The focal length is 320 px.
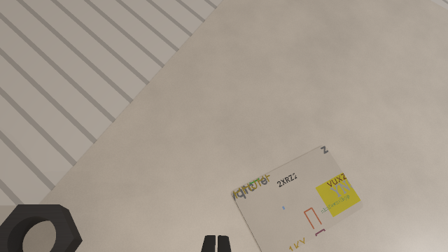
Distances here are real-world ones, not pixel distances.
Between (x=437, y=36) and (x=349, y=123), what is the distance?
6.00 inches

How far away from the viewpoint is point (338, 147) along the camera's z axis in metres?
0.256

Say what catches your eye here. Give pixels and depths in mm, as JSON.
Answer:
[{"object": "card", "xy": [297, 201], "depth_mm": 232}, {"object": "nut", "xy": [34, 216], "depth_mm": 185}]

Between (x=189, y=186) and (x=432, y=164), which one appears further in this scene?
(x=432, y=164)

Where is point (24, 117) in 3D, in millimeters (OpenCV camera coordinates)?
(-141, -6, 227)

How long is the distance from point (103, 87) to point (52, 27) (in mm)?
70

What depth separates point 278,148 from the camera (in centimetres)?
24.8

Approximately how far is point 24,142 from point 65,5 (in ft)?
0.405

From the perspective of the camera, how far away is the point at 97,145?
0.744 ft

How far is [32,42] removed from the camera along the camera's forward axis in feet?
0.825

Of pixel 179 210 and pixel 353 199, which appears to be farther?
pixel 353 199

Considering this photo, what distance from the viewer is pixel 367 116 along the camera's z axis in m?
0.272

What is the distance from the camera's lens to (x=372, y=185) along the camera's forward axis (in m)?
0.247

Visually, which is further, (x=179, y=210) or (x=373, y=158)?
(x=373, y=158)

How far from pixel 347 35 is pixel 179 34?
15.9cm

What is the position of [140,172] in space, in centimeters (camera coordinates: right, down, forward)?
(-5.8, 3.2, 22.4)

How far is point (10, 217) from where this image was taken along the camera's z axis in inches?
7.18

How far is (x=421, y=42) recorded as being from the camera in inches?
12.48
